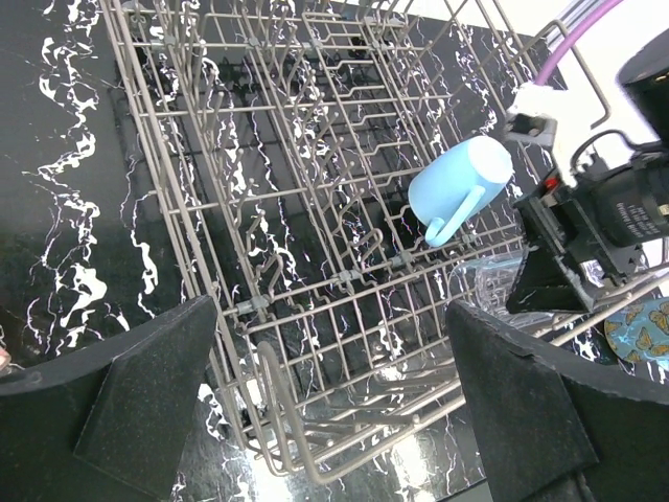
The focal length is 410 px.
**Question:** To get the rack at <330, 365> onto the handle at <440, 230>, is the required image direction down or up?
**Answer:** Up.

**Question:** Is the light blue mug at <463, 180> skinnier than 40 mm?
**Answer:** No.

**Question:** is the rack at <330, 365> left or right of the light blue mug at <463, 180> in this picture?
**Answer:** Left.

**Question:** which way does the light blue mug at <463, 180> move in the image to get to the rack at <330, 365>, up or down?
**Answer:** Down.

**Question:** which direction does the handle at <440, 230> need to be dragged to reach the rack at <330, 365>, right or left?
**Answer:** Left.

